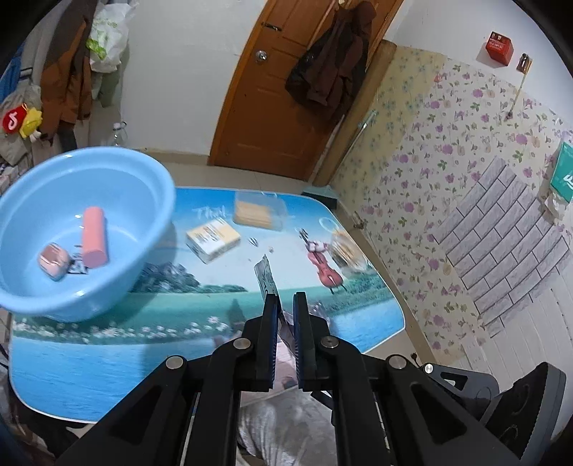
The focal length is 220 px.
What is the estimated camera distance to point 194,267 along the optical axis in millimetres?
259

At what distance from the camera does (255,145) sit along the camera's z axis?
153.8 centimetres

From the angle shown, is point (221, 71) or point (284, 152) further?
point (284, 152)

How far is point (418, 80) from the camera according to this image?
3.128ft

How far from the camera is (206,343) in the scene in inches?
7.75

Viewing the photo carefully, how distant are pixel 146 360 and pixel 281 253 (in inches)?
9.56

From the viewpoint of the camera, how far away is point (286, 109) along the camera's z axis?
54.54 inches

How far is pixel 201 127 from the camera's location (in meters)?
1.303

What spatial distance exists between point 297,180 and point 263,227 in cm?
164.4

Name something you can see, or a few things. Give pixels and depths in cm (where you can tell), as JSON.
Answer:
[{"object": "small clip", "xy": [253, 241], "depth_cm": 33.7}, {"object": "table", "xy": [179, 308], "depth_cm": 21.2}, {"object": "yellow-white box", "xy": [213, 239], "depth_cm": 27.7}, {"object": "light blue basin", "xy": [118, 172], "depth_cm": 22.7}, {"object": "wooden door", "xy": [287, 108], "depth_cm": 138.1}, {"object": "pink tube", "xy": [94, 237]}]

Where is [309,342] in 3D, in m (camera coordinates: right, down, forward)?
(0.009, 0.038, 0.078)

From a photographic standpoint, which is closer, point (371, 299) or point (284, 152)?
point (371, 299)

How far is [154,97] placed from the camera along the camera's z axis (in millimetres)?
1001

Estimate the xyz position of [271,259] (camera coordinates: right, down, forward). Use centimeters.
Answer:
(-2.1, 2.3, 32.2)

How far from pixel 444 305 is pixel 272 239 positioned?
1078 millimetres

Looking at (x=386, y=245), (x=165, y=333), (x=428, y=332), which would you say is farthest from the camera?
(x=386, y=245)

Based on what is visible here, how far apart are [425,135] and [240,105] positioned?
1.206 metres

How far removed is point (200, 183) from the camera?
1336 millimetres
